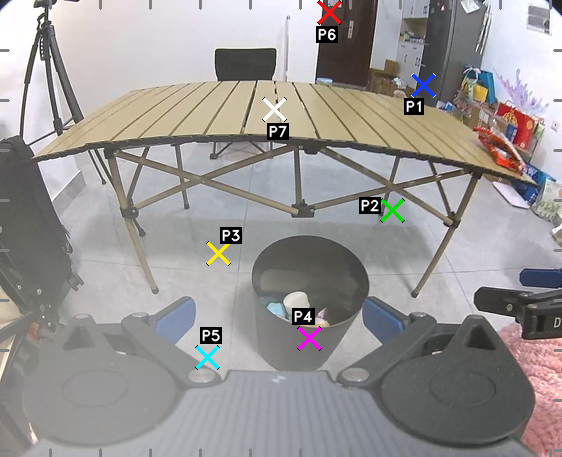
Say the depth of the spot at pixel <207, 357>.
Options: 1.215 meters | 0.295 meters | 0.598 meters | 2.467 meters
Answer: 0.598 meters
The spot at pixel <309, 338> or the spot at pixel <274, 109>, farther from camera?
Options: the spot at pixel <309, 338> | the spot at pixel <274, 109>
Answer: the spot at pixel <274, 109>
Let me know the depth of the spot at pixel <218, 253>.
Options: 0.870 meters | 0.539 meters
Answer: 0.870 meters
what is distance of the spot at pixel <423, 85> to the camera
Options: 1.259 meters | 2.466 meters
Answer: 2.466 meters
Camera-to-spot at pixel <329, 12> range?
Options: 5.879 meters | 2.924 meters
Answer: 2.924 meters
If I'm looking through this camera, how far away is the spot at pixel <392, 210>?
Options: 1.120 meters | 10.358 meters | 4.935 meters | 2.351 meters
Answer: 1.120 meters
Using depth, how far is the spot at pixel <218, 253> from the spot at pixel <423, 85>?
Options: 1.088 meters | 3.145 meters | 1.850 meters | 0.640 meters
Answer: 3.145 meters
